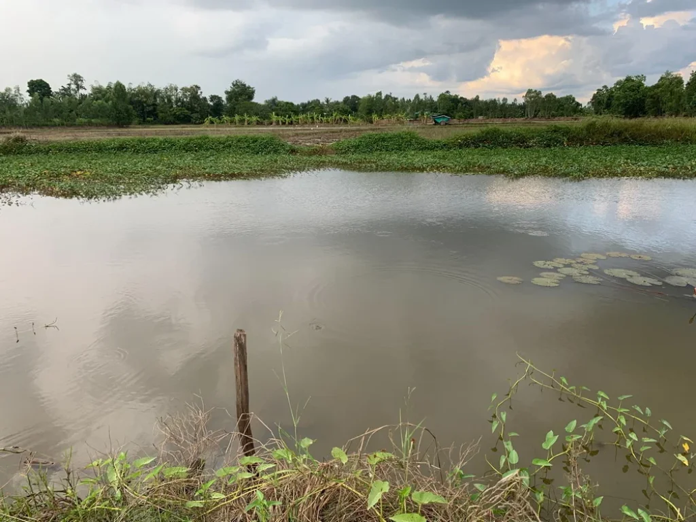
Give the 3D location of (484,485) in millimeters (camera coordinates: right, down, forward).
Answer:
(713, 1175, 2189)

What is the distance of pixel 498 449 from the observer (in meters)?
2.91

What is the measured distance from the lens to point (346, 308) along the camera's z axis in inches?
194

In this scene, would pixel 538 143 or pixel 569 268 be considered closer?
pixel 569 268

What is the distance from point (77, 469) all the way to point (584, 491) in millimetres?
2692

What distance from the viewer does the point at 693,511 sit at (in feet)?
7.70

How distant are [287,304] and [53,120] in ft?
136

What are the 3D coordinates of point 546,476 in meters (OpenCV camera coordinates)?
(1.27, 1.37, 2.67)

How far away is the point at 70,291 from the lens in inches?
212

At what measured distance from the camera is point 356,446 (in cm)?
300

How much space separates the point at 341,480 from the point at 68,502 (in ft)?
4.63

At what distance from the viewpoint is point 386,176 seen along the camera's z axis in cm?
1400

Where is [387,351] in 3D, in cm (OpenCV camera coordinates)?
(38, 88, 409)

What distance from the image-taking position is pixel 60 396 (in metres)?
3.46

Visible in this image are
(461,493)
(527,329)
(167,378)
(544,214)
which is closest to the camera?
(461,493)

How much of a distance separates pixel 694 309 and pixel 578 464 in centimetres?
323

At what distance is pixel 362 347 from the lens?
4137 millimetres

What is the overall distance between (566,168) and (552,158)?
7.54 ft

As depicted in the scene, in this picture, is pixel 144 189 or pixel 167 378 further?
pixel 144 189

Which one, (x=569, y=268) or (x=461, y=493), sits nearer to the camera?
(x=461, y=493)

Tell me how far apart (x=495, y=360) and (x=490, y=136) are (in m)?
19.0

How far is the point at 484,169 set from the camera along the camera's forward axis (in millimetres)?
14672

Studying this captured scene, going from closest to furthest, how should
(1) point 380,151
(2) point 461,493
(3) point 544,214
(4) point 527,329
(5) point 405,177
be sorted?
(2) point 461,493 → (4) point 527,329 → (3) point 544,214 → (5) point 405,177 → (1) point 380,151
